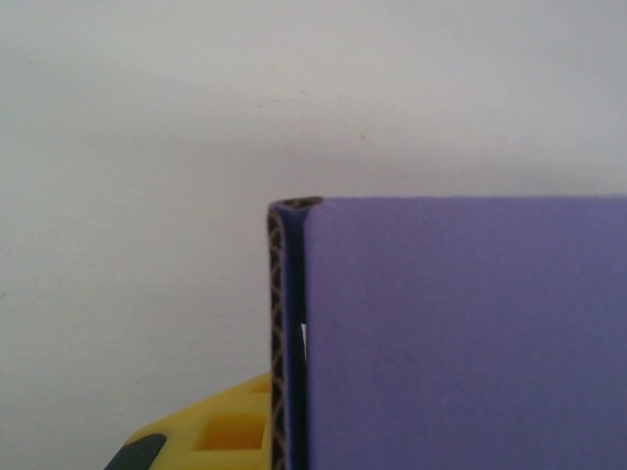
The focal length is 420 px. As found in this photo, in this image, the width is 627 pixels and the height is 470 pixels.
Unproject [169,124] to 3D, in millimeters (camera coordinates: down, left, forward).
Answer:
(-56, 73, 208)

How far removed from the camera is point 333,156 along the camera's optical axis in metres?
0.234

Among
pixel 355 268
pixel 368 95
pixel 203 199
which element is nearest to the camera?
pixel 355 268

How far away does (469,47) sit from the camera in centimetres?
32.8

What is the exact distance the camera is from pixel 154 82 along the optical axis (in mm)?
216

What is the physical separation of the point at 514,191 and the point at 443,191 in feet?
0.183

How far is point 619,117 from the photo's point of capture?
0.353m

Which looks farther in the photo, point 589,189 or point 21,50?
point 589,189

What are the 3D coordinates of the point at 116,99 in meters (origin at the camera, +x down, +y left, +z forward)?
(-0.067, 0.098, 0.204)

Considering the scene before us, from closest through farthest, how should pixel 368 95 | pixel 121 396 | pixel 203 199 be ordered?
pixel 121 396
pixel 203 199
pixel 368 95

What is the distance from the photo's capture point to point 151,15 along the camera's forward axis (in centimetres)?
23.7

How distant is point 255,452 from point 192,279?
126 millimetres

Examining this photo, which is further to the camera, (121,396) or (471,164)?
(471,164)

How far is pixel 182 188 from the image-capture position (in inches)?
7.69

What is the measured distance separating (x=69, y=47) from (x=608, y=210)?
0.791 ft

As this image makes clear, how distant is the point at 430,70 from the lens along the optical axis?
0.978 feet

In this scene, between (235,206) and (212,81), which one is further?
(212,81)

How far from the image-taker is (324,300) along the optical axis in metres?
0.059

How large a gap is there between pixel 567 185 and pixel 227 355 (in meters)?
0.256

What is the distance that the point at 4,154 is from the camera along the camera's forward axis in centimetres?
17.5

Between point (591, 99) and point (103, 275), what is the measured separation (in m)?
0.389

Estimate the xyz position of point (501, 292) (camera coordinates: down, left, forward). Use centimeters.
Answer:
(0.8, -2.7, 6.1)

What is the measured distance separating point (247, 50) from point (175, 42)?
0.137 feet
